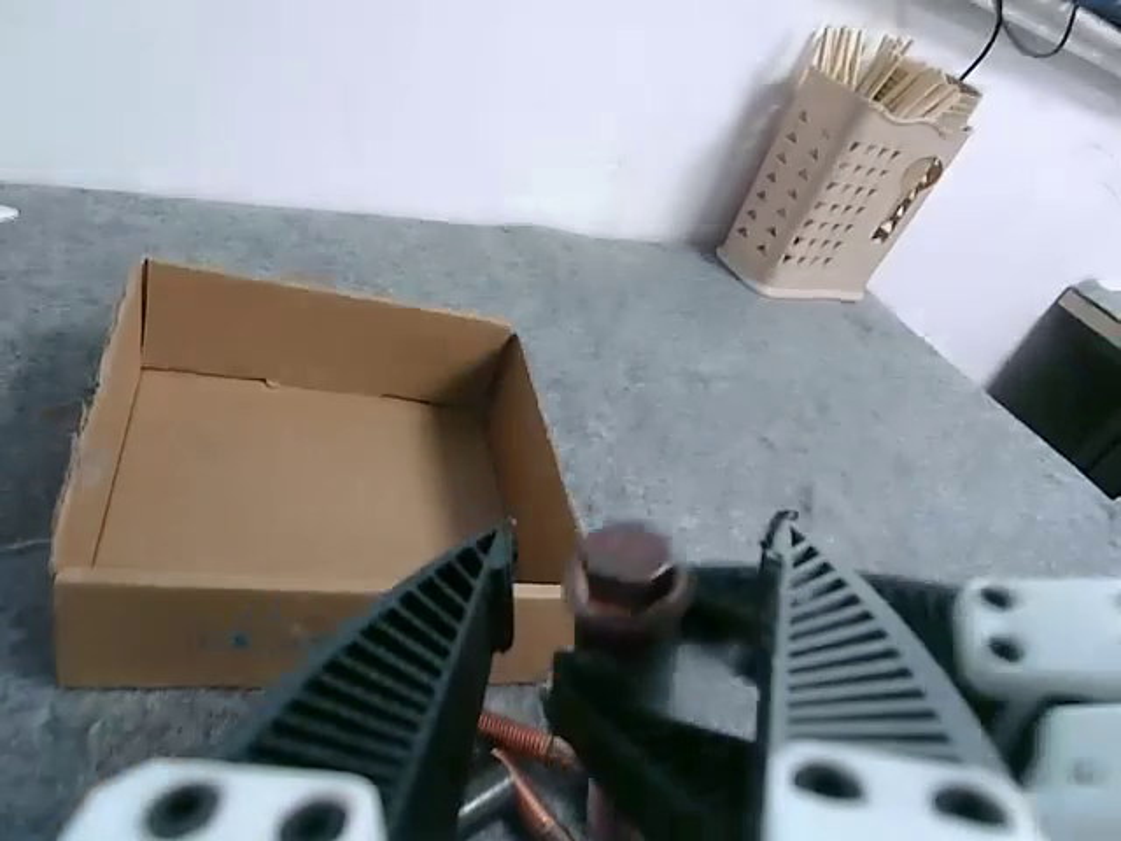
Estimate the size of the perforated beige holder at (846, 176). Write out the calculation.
Actual size ~ 15.0 cm
Opposite edges: (793, 296), (882, 111)
Apparent size = sqrt((882 - 793)**2 + (296 - 111)**2) = 205 px
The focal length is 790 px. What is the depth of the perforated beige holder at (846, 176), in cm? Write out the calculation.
Depth = focal length * actual size / apparent size = 790 * 15.0 / 205 = 57.8 cm
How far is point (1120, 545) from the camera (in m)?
0.529
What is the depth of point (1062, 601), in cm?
11.9
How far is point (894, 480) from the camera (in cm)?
48.5
